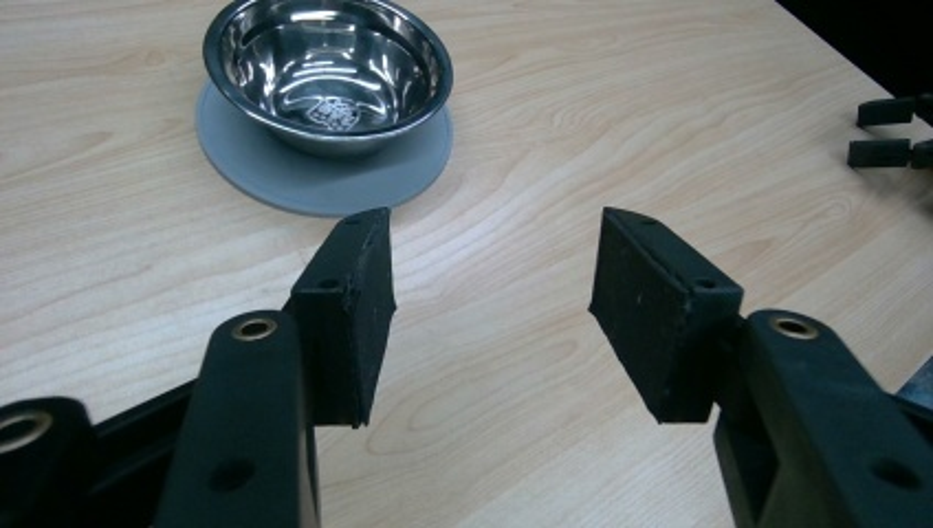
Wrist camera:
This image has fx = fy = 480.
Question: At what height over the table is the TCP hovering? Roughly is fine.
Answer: The tips are 15 cm up.

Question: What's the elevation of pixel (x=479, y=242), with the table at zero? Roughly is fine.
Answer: It's 0 cm up.

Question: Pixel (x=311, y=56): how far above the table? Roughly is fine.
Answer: Its height is 2 cm.

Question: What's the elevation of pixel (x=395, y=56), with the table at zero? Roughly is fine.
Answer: It's 3 cm up.

